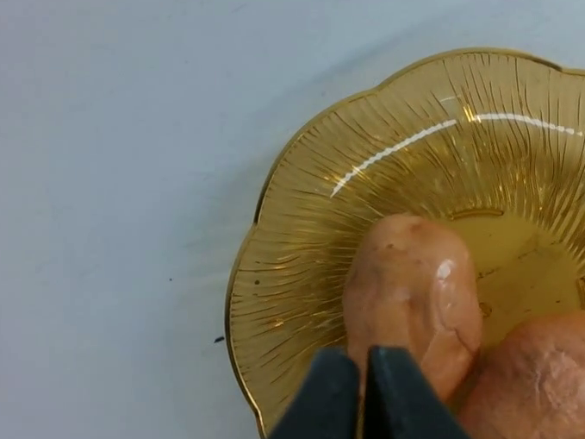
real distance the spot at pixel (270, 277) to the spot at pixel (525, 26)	7.6 inches
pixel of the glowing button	Not in the image
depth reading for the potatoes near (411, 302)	13.2 inches
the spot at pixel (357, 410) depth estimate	4.1 inches
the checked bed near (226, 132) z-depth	No checked bed visible
